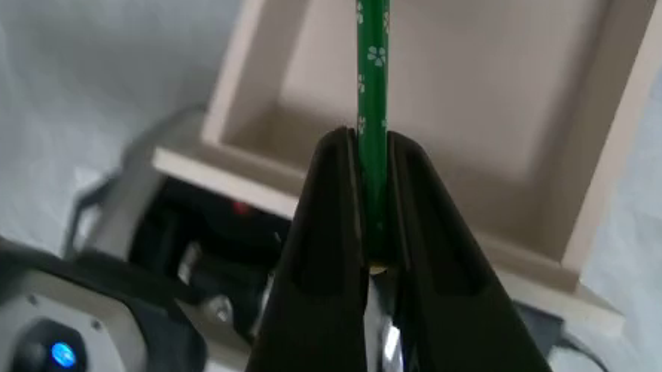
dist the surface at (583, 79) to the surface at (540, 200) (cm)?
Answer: 13.9 centimeters
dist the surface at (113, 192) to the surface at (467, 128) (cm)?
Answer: 57.7 centimeters
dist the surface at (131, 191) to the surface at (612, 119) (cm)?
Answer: 69.0 centimeters
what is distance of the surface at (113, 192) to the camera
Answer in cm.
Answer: 80.1 centimeters
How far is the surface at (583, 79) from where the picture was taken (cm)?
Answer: 52.0 centimeters
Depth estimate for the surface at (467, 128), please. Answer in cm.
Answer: 55.0 centimeters
